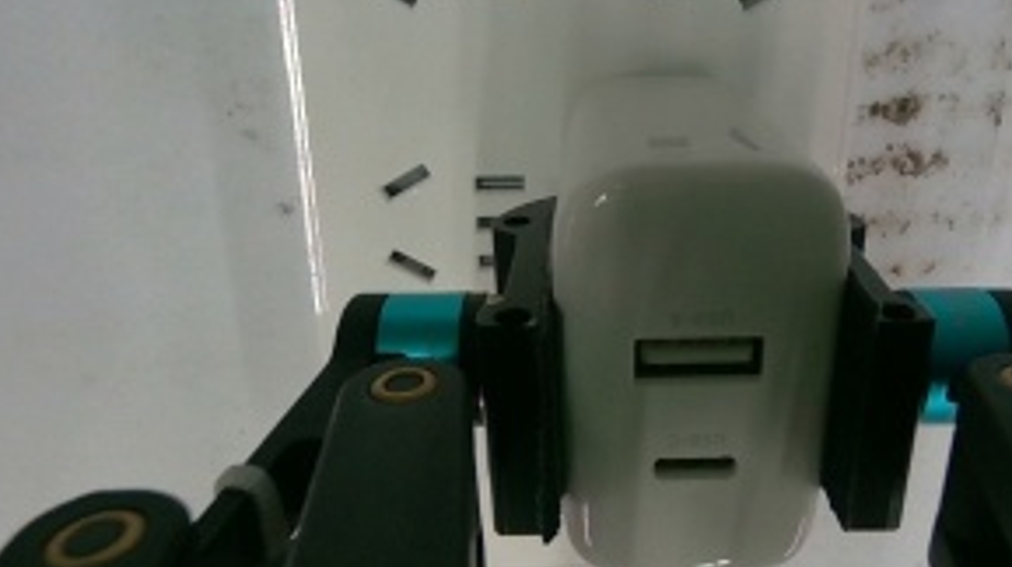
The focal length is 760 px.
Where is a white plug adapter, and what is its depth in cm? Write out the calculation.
Location: (698, 232)
Opposite edges: (565, 325), (835, 325)
Apparent size = 835 - 565 = 270 px
True size ~ 3.0 cm
Depth = focal length * true size / apparent size = 760 * 3.0 / 270 = 8.4 cm
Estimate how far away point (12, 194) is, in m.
0.14
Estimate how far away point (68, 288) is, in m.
0.15
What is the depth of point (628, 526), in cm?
9.2
